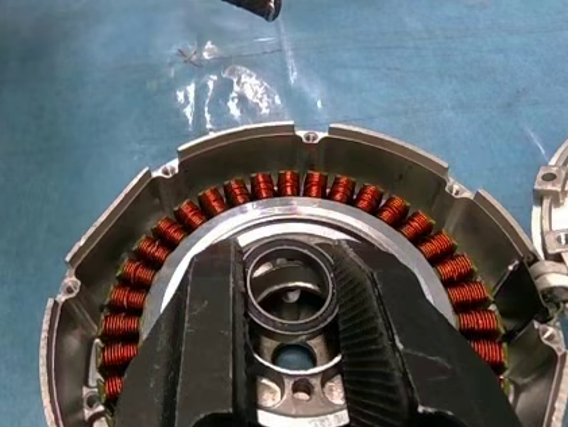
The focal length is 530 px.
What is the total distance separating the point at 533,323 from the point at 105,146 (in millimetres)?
123

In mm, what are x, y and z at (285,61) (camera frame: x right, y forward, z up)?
(0, 182, 52)

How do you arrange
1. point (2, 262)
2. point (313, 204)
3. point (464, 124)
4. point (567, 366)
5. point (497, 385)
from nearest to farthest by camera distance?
point (497, 385), point (567, 366), point (313, 204), point (2, 262), point (464, 124)

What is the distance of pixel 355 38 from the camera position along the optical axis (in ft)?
0.620

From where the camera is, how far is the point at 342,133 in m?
0.118

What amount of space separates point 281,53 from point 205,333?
139mm

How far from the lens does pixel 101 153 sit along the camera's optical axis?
6.21 inches

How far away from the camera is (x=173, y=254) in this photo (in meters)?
0.108

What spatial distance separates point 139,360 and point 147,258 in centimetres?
4.4

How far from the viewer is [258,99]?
17.2 cm

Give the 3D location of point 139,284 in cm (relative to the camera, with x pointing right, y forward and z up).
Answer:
(-2.9, 10.6, -1.5)

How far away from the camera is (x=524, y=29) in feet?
0.629

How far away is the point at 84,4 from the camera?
7.88 inches

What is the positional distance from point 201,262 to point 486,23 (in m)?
0.158

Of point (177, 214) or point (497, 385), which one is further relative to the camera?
point (177, 214)

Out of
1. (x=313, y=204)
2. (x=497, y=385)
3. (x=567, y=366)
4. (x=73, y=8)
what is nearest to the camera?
(x=497, y=385)

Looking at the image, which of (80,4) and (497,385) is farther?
(80,4)

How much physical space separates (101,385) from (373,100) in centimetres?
11.9

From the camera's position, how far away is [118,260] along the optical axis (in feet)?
0.360

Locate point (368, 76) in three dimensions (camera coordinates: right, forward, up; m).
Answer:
(0.028, 0.178, 0.045)

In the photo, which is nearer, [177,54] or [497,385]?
[497,385]

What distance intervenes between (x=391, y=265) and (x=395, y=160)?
3.9 centimetres

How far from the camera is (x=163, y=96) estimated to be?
0.565 feet
